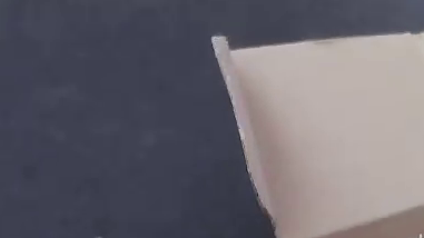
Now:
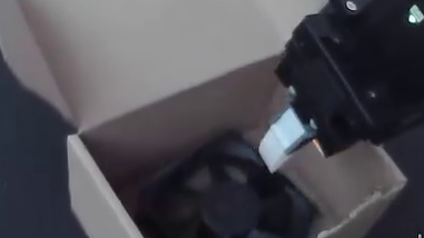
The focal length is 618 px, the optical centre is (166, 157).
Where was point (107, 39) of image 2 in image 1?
[322, 147]
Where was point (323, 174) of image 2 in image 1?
out of view
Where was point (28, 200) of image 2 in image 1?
out of view
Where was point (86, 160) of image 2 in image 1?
out of view
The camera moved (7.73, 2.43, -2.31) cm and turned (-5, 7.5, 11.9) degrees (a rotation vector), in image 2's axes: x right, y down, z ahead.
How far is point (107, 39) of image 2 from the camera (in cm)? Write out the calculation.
In image 1: (322, 147)
Lens distortion: too large to triangulate
Depth ≈ 38.6 cm
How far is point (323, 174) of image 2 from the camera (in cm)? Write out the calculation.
In image 1: out of view, so can't triangulate
Depth ≈ 44.7 cm
